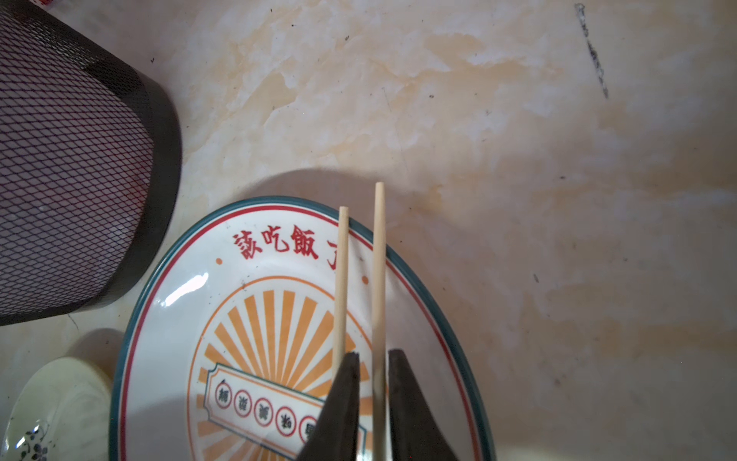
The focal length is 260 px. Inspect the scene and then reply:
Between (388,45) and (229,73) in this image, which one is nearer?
(388,45)

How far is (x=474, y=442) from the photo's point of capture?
0.09 metres

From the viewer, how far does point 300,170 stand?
15.3cm

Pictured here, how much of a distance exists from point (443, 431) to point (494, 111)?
0.409ft

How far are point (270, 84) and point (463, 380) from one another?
0.615 ft

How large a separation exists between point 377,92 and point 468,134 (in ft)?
0.18

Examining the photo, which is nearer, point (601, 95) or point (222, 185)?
point (601, 95)

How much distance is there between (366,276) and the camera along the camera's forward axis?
0.12m

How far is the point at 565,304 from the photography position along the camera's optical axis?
100 mm

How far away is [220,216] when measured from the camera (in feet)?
0.45

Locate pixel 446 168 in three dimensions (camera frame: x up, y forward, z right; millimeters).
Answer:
(26, 123, 36)

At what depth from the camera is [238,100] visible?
0.18 metres

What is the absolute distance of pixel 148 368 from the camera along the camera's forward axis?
0.502 feet

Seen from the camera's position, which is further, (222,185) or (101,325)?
(101,325)

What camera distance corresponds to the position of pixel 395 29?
143 mm

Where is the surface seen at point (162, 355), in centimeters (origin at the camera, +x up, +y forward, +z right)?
(-7.2, 15.5, -12.5)

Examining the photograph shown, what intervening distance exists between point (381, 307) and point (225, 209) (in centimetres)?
9.7

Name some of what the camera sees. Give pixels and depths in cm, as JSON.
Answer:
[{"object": "plate", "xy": [188, 260], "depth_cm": 14.8}]
